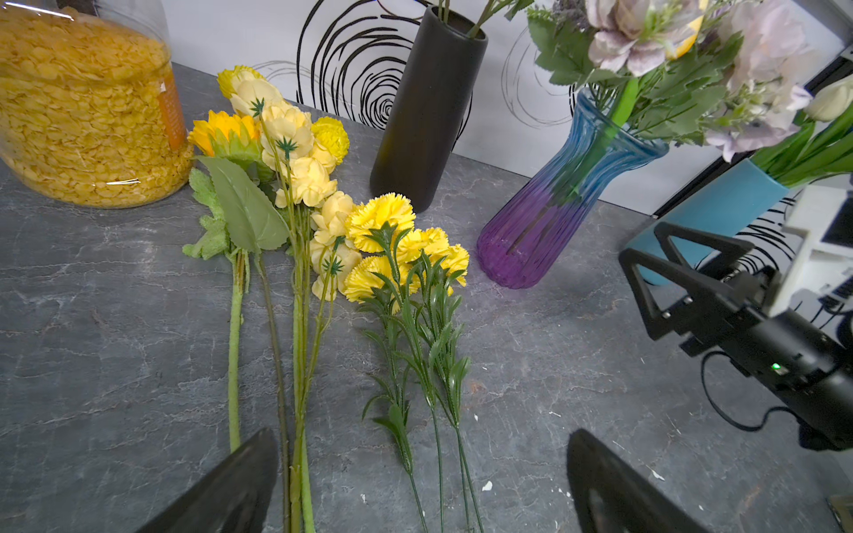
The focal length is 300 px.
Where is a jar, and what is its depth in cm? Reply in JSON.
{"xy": [96, 147], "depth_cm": 24.5}
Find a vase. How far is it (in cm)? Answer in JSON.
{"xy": [522, 241], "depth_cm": 37.4}
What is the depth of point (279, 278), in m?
0.312
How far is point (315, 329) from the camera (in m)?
0.295
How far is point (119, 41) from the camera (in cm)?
23.0
